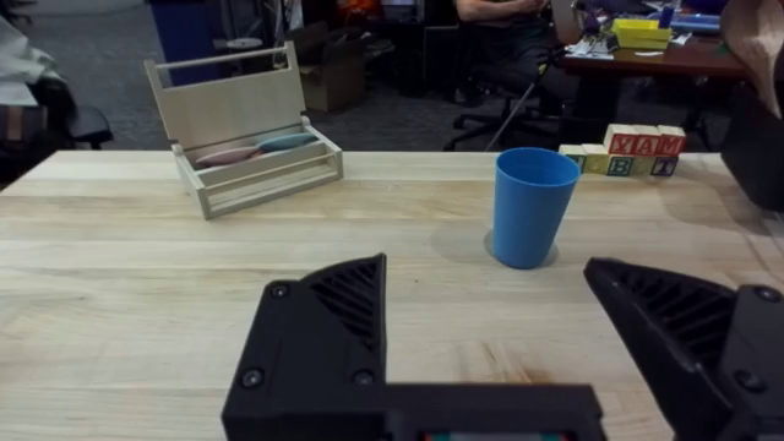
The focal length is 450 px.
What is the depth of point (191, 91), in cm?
55.9
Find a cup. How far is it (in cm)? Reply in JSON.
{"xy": [533, 206], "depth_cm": 39.6}
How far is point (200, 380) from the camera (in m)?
0.35
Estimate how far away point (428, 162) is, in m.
0.63
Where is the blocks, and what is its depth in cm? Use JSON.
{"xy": [630, 147], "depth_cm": 58.7}
